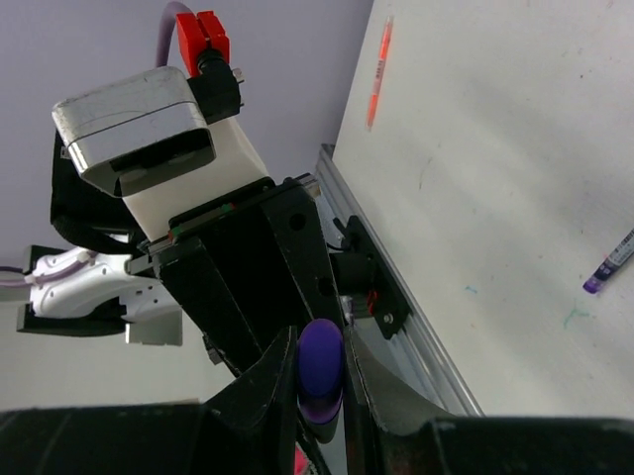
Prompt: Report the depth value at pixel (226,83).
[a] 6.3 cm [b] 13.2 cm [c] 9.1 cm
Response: b

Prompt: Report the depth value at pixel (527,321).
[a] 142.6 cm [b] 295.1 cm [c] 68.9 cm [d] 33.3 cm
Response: d

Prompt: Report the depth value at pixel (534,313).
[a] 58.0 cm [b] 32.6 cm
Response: b

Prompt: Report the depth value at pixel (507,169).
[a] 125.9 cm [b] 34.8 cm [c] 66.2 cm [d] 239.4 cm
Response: b

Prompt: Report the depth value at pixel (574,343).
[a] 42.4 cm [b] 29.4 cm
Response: b

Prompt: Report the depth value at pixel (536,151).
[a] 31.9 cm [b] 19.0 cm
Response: a

